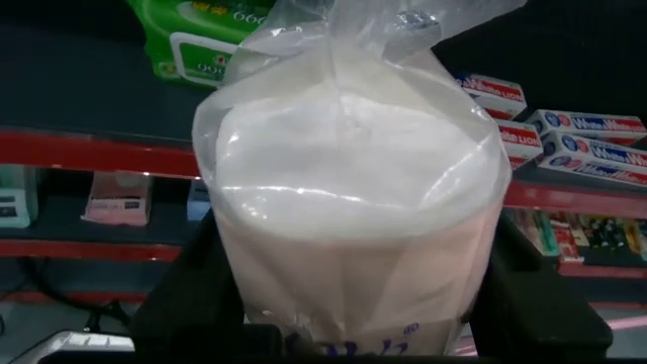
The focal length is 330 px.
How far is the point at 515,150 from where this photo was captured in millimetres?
428

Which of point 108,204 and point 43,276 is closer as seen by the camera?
point 108,204

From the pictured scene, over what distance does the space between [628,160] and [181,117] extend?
0.62 m

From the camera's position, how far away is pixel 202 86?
0.40 m

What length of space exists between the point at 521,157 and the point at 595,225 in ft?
2.55

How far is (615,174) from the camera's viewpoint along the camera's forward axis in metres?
0.49

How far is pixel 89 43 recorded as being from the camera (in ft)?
1.33

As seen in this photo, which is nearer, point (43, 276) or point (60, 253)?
point (60, 253)

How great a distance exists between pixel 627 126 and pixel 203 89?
640 mm

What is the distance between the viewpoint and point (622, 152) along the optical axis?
1.572ft

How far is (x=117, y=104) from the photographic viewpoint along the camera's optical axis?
37.7 cm

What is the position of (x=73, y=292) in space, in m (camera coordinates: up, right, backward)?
(-0.310, -0.709, -0.947)

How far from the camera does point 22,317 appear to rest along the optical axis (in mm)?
940

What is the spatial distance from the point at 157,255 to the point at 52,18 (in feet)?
1.55

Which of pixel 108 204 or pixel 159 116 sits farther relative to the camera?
pixel 108 204

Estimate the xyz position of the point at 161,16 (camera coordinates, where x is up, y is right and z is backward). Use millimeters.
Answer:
(165, -157, -323)

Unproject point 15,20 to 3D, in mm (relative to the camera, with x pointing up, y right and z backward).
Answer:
(196, -364, -395)

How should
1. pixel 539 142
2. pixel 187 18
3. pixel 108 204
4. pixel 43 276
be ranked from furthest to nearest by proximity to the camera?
pixel 43 276, pixel 108 204, pixel 539 142, pixel 187 18

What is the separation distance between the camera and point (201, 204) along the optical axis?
0.72m

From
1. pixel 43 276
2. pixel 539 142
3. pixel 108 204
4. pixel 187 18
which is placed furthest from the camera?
pixel 43 276

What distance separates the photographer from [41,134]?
35.0 centimetres

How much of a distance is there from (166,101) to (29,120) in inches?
5.31

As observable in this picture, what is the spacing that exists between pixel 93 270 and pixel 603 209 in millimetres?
1222
